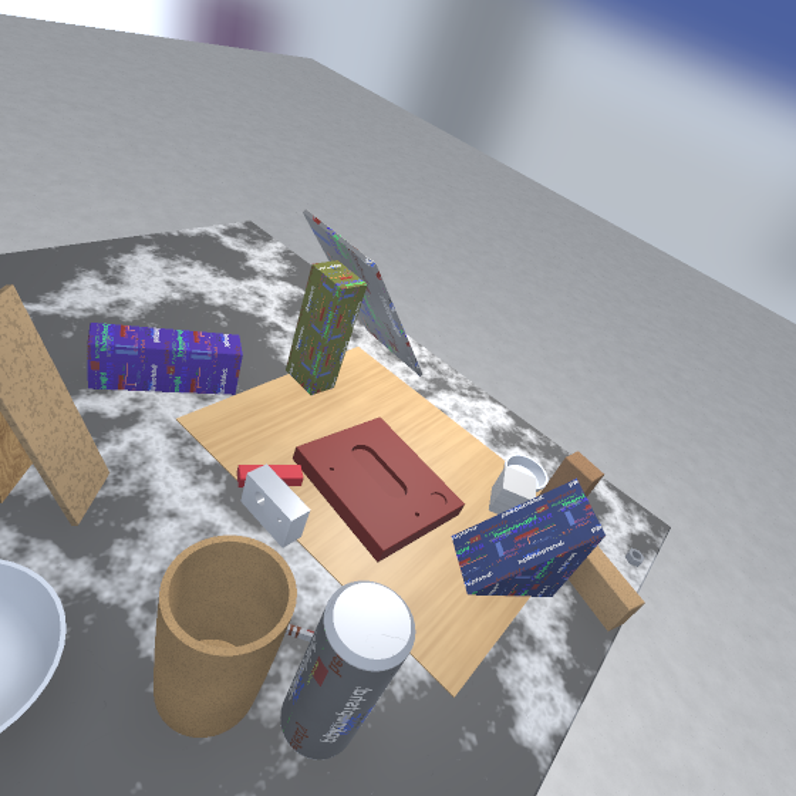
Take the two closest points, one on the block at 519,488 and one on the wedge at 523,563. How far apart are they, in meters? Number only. 0.02
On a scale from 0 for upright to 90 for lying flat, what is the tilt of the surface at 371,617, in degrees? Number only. 90
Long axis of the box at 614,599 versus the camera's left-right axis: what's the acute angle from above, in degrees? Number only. 60
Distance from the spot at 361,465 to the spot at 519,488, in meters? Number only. 0.16
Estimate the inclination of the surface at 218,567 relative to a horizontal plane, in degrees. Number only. 89
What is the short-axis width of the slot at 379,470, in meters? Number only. 0.03
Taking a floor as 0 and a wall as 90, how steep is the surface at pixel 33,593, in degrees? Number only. 54
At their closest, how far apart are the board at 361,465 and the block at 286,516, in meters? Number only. 0.04
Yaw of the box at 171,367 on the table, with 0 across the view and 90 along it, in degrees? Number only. 18
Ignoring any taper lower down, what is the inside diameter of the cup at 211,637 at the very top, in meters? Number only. 0.07
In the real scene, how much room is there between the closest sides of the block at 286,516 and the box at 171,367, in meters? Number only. 0.13
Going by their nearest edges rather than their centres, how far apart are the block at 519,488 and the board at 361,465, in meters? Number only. 0.04
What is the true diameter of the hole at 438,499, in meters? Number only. 0.02
